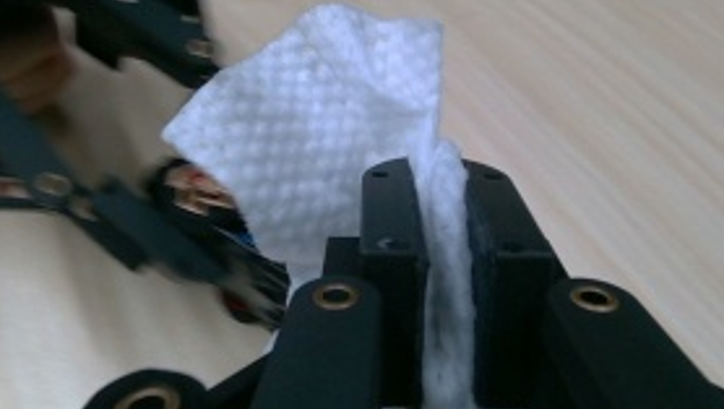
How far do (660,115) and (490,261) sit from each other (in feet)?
0.670

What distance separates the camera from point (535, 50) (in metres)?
0.260

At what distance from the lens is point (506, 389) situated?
0.078 meters

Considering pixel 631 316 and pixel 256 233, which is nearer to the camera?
pixel 631 316

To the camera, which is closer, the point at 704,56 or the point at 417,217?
the point at 417,217

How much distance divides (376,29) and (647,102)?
167 mm

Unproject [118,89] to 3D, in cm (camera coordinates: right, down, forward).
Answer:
(-10.2, -4.8, 23.6)

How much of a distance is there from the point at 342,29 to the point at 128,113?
13.8 cm

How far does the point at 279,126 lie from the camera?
0.373 ft

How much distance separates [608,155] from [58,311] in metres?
0.207

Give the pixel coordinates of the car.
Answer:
(214, 196)

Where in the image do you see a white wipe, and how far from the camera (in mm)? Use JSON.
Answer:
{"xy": [326, 131], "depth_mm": 118}

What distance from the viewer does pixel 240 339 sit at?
0.179 metres

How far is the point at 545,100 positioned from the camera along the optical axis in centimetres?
24.2

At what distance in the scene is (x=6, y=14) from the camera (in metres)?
0.163

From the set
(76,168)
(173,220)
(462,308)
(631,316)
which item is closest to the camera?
(631,316)

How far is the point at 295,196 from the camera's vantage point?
0.368 feet

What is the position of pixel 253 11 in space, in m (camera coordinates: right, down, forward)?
(-0.052, -0.093, 0.268)

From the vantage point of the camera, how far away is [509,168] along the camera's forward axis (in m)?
0.220
